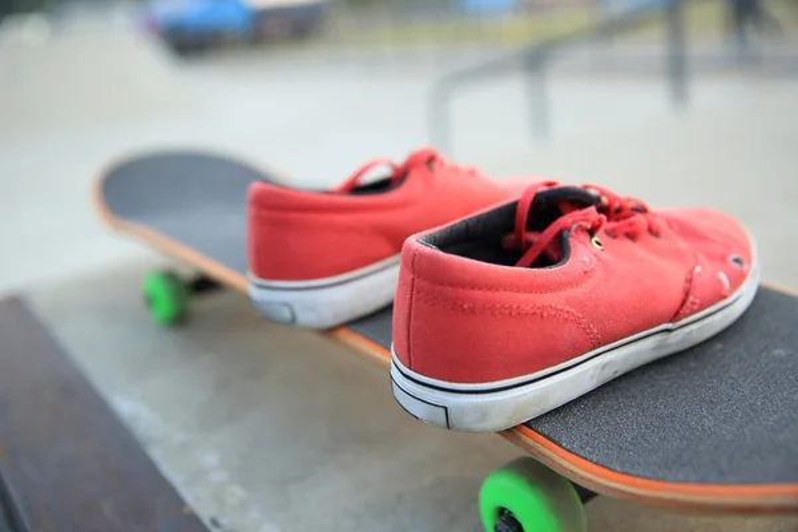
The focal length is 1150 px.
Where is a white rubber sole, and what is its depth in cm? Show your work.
Position in the image: (559, 378)
Edges: (412, 415), (750, 303)
Size in the image = sqrt((750 - 412)^2 + (415 - 303)^2) = 356 px
Actual size ≈ 20.2 cm
Distance from the camera = focal length * actual size / size in the image = 1150 * 20.2 / 356 = 65.3 cm
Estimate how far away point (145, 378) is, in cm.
100.9
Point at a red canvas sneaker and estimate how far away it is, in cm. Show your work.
Position in the image: (556, 301)
Edges: (394, 349), (753, 245)
Size in the image = sqrt((753 - 394)^2 + (349 - 245)^2) = 374 px
Actual size ≈ 21.7 cm
Distance from the camera = focal length * actual size / size in the image = 1150 * 21.7 / 374 = 66.7 cm
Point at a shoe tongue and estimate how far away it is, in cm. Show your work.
Position in the image: (565, 198)
Edges: (532, 201), (600, 198)
Size in the image = sqrt((600 - 532)^2 + (201 - 198)^2) = 68 px
Actual size ≈ 4.3 cm
Distance from the camera = focal length * actual size / size in the image = 1150 * 4.3 / 68 = 72.7 cm
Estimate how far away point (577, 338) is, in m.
0.656
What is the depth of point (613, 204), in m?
0.739
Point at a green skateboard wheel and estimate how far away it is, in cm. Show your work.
Position in the image: (166, 297)
Edges: (156, 271), (176, 323)
Size in the image = sqrt((176 - 156)^2 + (323 - 271)^2) = 56 px
Actual size ≈ 5.3 cm
Distance from the camera = focal length * actual size / size in the image = 1150 * 5.3 / 56 = 108.8 cm
